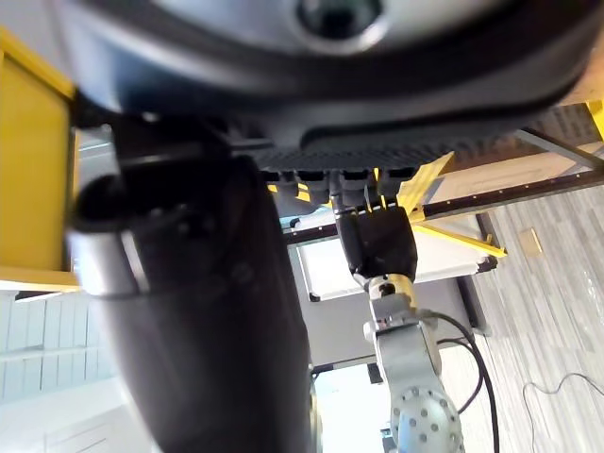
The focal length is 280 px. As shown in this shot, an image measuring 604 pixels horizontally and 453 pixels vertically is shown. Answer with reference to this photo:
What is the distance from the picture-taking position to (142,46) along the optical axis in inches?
2.01

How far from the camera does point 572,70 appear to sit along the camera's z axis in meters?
0.061

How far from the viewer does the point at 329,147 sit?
2.61 inches

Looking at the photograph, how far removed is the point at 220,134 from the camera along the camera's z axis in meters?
0.064

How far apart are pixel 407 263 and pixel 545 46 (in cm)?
25.6

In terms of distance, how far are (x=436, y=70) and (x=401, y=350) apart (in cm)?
25.3

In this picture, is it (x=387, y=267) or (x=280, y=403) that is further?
(x=387, y=267)

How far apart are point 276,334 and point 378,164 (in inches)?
2.31

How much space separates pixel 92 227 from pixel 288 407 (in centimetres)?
5.5

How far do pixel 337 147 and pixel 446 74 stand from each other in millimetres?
25

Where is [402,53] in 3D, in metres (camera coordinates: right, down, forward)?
(0.016, -0.030, 0.047)

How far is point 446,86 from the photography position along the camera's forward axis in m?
0.055

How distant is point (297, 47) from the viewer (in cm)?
4.7

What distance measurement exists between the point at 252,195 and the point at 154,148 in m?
0.020

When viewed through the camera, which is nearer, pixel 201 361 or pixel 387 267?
pixel 201 361

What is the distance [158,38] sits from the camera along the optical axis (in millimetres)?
47

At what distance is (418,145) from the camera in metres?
0.071

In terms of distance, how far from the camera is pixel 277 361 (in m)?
0.062

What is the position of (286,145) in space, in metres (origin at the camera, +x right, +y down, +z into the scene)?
(-0.005, -0.020, 0.065)

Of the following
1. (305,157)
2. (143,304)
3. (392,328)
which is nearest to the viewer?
(143,304)

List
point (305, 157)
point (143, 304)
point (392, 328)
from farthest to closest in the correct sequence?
point (392, 328), point (305, 157), point (143, 304)

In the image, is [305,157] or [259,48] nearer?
[259,48]

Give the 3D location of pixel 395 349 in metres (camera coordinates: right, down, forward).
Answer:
(0.079, 0.106, 0.258)
